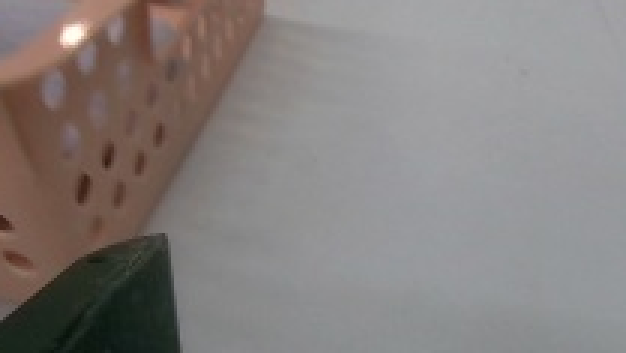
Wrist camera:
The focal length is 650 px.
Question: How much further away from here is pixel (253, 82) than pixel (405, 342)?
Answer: 10.4 cm

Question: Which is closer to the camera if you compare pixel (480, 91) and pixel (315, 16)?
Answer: pixel (480, 91)

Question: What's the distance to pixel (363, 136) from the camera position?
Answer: 25.6 cm

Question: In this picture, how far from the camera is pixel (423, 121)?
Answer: 26.2 cm

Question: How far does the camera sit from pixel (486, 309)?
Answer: 18.9 cm

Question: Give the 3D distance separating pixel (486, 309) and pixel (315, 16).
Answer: 19.0 cm

